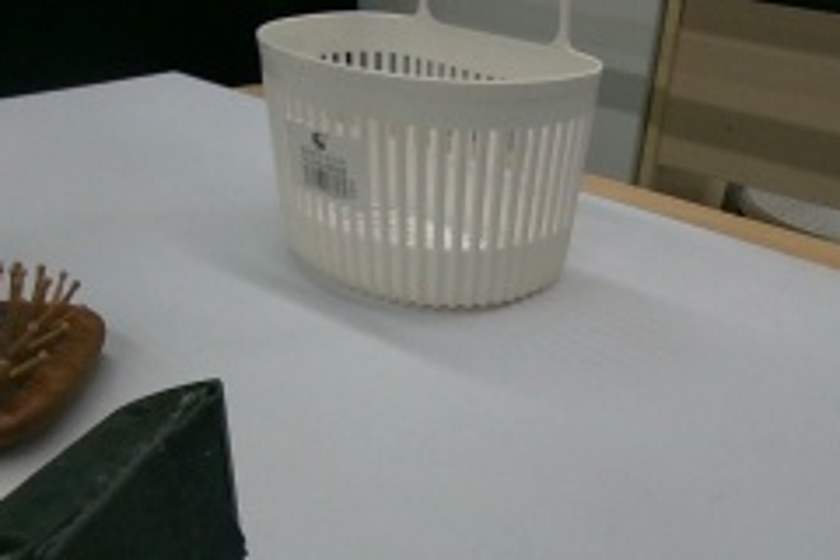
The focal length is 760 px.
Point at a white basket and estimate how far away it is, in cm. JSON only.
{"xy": [428, 110], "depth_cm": 28.5}
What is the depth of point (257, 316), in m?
0.323
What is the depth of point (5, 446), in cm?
24.0
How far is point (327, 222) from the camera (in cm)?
33.1
